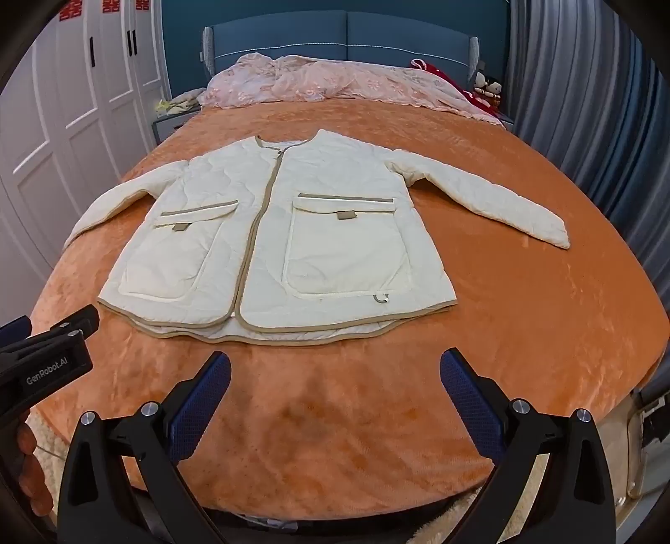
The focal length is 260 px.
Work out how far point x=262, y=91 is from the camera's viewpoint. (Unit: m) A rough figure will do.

Approximately 1.05 meters

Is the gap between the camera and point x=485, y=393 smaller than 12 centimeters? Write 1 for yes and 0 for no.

1

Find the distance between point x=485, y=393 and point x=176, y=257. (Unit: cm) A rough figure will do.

Approximately 39 centimeters

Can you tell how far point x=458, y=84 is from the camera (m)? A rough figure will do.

Approximately 1.30 meters

